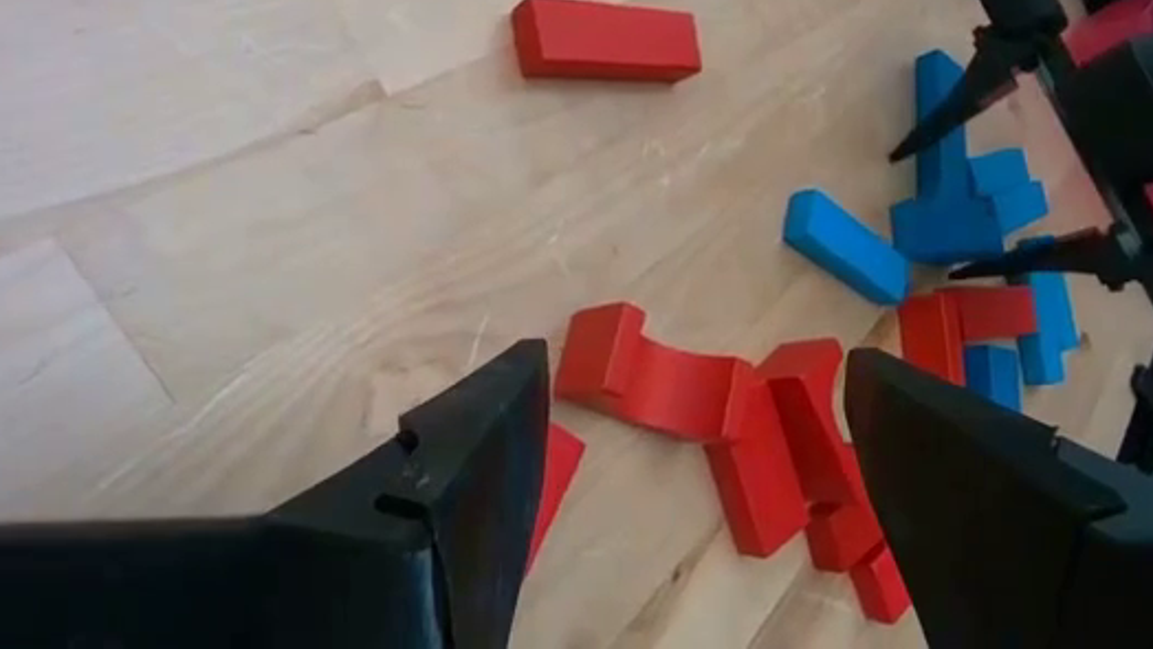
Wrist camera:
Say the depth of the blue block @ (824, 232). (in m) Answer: Estimated at 0.321 meters.
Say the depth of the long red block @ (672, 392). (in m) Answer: Estimated at 0.250 meters.
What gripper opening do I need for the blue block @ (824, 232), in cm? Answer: Close to 2.9 centimeters.
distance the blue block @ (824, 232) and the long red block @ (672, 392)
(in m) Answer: Looks like 0.117 meters.
